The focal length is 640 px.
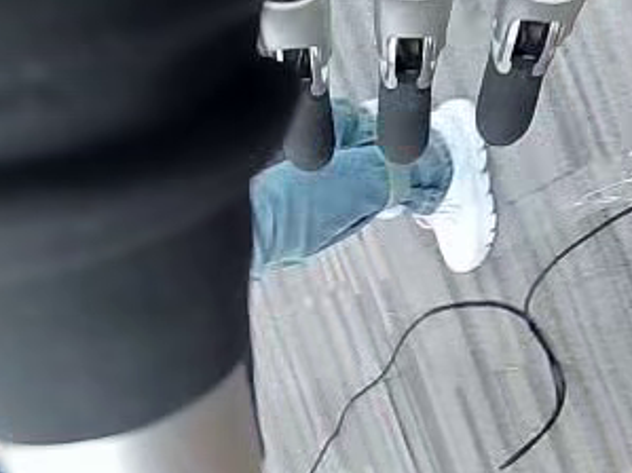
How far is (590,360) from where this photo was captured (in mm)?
841

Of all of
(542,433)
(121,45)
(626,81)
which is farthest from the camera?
(542,433)

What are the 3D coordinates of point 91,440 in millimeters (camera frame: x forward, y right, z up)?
(61, -21, -20)

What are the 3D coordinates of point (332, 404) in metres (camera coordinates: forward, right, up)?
(1.398, 0.036, -0.373)

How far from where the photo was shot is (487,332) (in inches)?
38.67

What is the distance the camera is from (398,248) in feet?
3.652

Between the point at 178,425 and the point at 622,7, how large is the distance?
0.795 m

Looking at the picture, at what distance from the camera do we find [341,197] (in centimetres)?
83.8

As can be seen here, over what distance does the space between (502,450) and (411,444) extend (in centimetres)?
22.8

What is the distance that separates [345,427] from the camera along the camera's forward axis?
137.6cm

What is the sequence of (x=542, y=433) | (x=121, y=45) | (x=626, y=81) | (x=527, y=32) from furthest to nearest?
(x=542, y=433), (x=626, y=81), (x=527, y=32), (x=121, y=45)

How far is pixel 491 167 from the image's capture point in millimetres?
919

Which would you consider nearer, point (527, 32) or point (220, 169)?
point (220, 169)

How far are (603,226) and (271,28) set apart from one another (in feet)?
2.435

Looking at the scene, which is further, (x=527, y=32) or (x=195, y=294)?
(x=527, y=32)

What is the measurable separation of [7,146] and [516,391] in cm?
99.8

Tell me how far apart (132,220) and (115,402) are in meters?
0.018

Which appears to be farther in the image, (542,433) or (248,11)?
(542,433)

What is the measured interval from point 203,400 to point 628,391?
86.6cm

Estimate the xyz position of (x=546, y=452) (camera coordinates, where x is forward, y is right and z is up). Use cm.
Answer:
(93.3, 34.5, -32.5)

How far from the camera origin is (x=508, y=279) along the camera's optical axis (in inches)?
36.64

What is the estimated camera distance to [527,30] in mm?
142

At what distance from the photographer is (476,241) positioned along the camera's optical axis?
95.2cm
